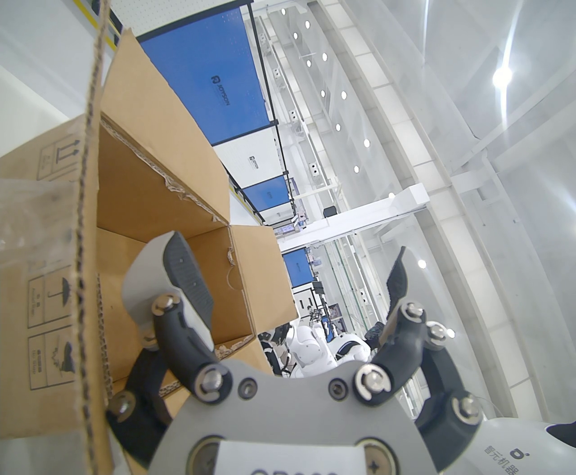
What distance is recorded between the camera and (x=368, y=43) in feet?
17.648

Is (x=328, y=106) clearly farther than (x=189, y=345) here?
Yes

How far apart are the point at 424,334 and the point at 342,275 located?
24.835ft

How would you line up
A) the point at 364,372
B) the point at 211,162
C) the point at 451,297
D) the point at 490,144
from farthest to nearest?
the point at 451,297 > the point at 490,144 > the point at 211,162 > the point at 364,372

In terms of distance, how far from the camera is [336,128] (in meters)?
7.302

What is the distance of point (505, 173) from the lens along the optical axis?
373.9cm

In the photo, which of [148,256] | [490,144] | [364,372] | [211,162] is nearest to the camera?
[364,372]

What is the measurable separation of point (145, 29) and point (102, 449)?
254.1 cm

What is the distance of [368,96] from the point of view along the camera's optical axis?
5637mm

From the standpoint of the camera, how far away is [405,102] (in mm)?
4921

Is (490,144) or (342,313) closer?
(490,144)

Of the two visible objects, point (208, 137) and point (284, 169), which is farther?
point (284, 169)

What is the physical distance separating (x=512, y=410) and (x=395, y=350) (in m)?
7.016

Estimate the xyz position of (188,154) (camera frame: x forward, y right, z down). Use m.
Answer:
(0.315, -0.156, -0.123)

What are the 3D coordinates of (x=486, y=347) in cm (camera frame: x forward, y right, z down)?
(431.0, 414.1, 237.8)

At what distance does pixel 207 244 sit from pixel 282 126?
7.486 m

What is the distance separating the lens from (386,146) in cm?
543.4

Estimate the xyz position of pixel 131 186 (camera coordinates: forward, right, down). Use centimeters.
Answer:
(25.5, -19.9, -6.3)

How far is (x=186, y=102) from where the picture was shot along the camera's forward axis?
224.5 centimetres

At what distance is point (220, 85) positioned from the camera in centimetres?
217.3

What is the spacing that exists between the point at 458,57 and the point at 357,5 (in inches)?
140.77

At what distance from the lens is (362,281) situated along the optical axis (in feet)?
23.420

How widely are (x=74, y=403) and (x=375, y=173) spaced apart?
6.707m
